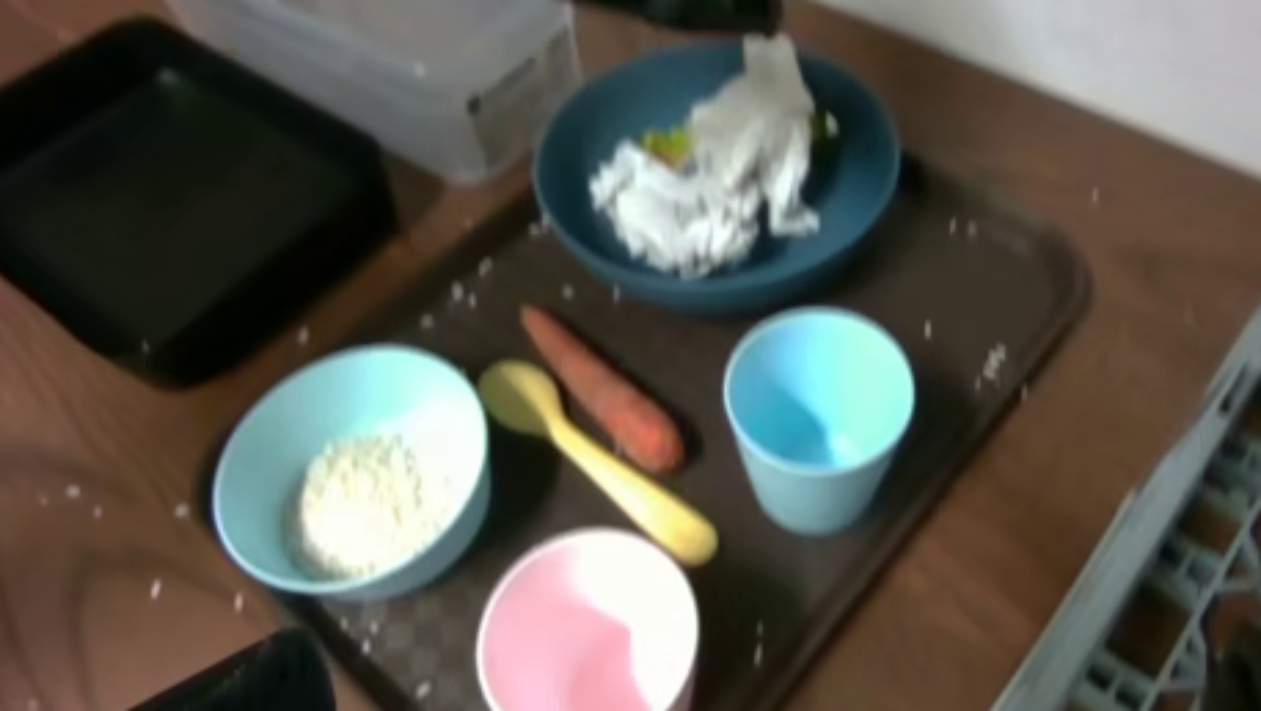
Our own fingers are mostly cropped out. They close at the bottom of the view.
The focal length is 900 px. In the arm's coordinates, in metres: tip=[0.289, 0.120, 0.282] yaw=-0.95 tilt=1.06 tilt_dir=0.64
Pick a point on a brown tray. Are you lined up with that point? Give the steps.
Brown tray: pixel (967, 276)
Spot straight below the gripper: below the image
Gap right in the image ~ 0.105 m
Gap up in the image ~ 0.308 m
Image right, in the arm's axes = (cos(yaw), sin(yaw)) = (cos(-0.95), sin(-0.95)) = (0.582, -0.813)
Image up, in the arm's axes = (-sin(yaw), cos(yaw)) = (0.813, 0.582)
Move = gap right * image right + gap up * image up = 0.105 * (0.582, -0.813) + 0.308 * (0.813, 0.582) = (0.312, 0.094) m
New position = tip + move = (0.289, 0.120) + (0.312, 0.094) = (0.601, 0.214) m
Distance to move = sqrt(0.312**2 + 0.094**2) = 0.326 m
Lined up (within 0.02 m)? 0.326 >= 0.02, so no
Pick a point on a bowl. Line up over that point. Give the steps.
Bowl: pixel (381, 389)
Spot straight below the gripper: below the image
Gap right in the image ~ -0.193 m
Gap up in the image ~ 0.220 m
Image right, in the arm's axes = (cos(yaw), sin(yaw)) = (cos(-0.95), sin(-0.95)) = (0.582, -0.813)
Image up, in the arm's axes = (-sin(yaw), cos(yaw)) = (0.813, 0.582)
Move = gap right * image right + gap up * image up = -0.193 * (0.582, -0.813) + 0.220 * (0.813, 0.582) = (0.067, 0.285) m
New position = tip + move = (0.289, 0.120) + (0.067, 0.285) = (0.356, 0.405) m
Distance to move = sqrt(0.067**2 + 0.285**2) = 0.293 m
Lined up before moving (within 0.02 m)? 0.293 >= 0.02, so no
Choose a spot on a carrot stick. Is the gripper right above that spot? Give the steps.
Carrot stick: pixel (631, 417)
Spot straight below the gripper: below the image
Gap right in the image ~ -0.070 m
Gap up in the image ~ 0.205 m
Image right, in the arm's axes = (cos(yaw), sin(yaw)) = (cos(-0.95), sin(-0.95)) = (0.582, -0.813)
Image up, in the arm's axes = (-sin(yaw), cos(yaw)) = (0.813, 0.582)
Move = gap right * image right + gap up * image up = -0.070 * (0.582, -0.813) + 0.205 * (0.813, 0.582) = (0.126, 0.176) m
New position = tip + move = (0.289, 0.120) + (0.126, 0.176) = (0.415, 0.296) m
Distance to move = sqrt(0.126**2 + 0.176**2) = 0.216 m
Lined up (within 0.02 m)? 0.216 >= 0.02, so no
